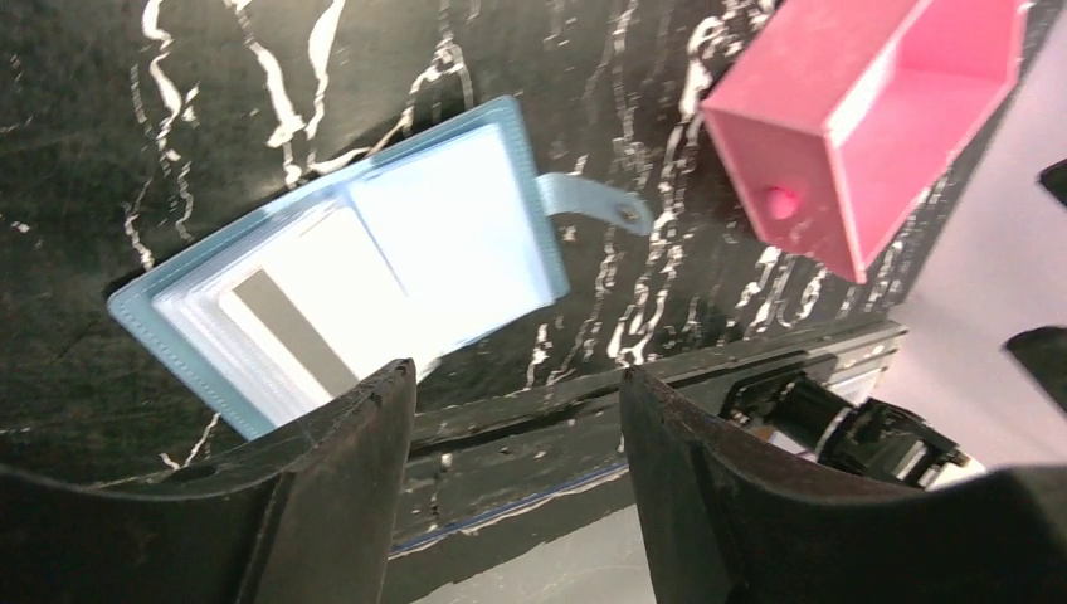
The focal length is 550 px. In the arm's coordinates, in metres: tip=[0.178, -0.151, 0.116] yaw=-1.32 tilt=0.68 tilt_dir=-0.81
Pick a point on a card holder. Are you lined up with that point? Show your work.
Card holder: pixel (394, 258)
Spot straight below the gripper: (383, 250)
Gap right in the picture ≈ 0.005 m
Gap up in the picture ≈ -0.005 m
Picture right, in the arm's axes = (cos(yaw), sin(yaw)) = (cos(-1.32), sin(-1.32)) = (0.248, -0.969)
Picture up, in the arm's axes = (-sin(yaw), cos(yaw)) = (0.969, 0.248)
Move = gap right × picture right + gap up × picture up = 0.005 × (0.248, -0.969) + (-0.005) × (0.969, 0.248) = (-0.004, -0.006) m
Goal = tip + move = (0.178, -0.151) + (-0.004, -0.006) = (0.174, -0.157) m
Distance to move = √((-0.004)² + (-0.006)²) = 0.007 m
Lined up (within 0.02 m)? 0.007 < 0.02, so yes
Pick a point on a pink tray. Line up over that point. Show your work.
Pink tray: pixel (901, 82)
Spot straight below the gripper: (383, 250)
Gap right in the picture ≈ 0.401 m
Gap up in the picture ≈ 0.023 m
Picture right, in the arm's axes = (cos(yaw), sin(yaw)) = (cos(-1.32), sin(-1.32)) = (0.248, -0.969)
Picture up, in the arm's axes = (-sin(yaw), cos(yaw)) = (0.969, 0.248)
Move = gap right × picture right + gap up × picture up = 0.401 × (0.248, -0.969) + 0.023 × (0.969, 0.248) = (0.122, -0.383) m
Goal = tip + move = (0.178, -0.151) + (0.122, -0.383) = (0.300, -0.534) m
Distance to move = √(0.122² + (-0.383)²) = 0.402 m
Already lined up (within 0.02 m)? 0.402 ≥ 0.02, so no
